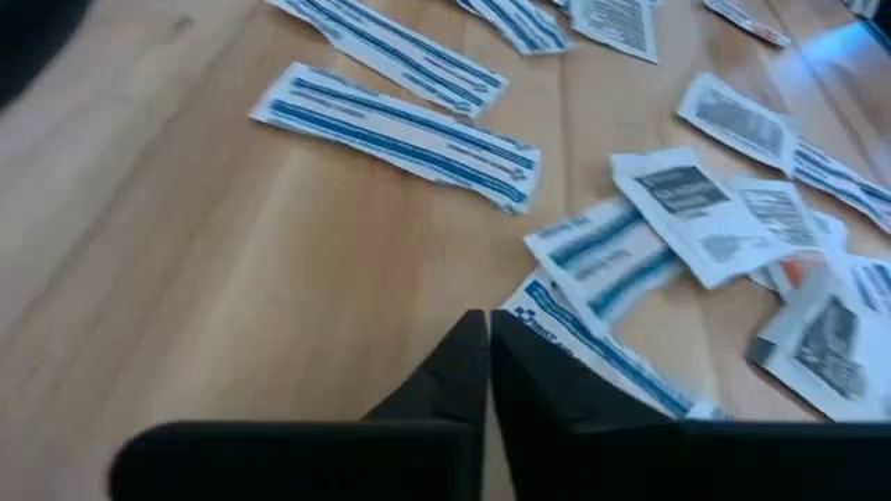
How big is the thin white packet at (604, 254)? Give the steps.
True span: about 3.1 cm
Edge pixels: (576, 216), (637, 299)
Span in pixels = sqrt((637 - 576)^2 + (299 - 216)^2) = 103 px
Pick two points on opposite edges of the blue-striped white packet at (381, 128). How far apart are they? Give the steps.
True span: about 9.0 cm
Edge pixels: (270, 87), (535, 185)
Span in pixels = sqrt((535 - 270)^2 + (185 - 87)^2) = 283 px
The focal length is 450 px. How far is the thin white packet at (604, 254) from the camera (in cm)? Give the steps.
Depth = focal length * true span / span in pixels = 450 * 3.1 / 103 = 13.5 cm
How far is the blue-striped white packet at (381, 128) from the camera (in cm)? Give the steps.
Depth = focal length * true span / span in pixels = 450 * 9.0 / 283 = 14.3 cm
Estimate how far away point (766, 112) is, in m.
0.222
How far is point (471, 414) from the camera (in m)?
0.061
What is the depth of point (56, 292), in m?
0.092
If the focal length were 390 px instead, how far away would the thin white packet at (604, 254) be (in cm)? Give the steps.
Depth = focal length * true span / span in pixels = 390 * 3.1 / 103 = 11.7 cm
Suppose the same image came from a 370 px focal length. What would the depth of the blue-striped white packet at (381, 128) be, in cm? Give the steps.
Depth = focal length * true span / span in pixels = 370 * 9.0 / 283 = 11.8 cm
